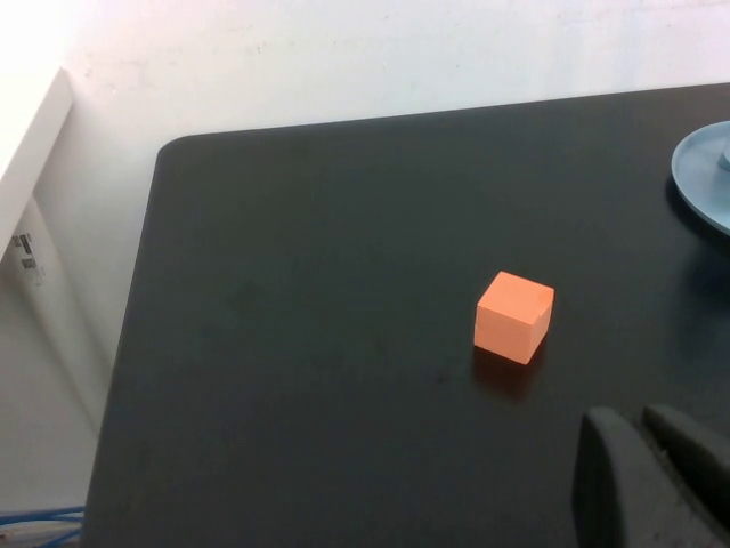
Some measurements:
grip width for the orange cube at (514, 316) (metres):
0.05
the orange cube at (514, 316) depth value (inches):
16
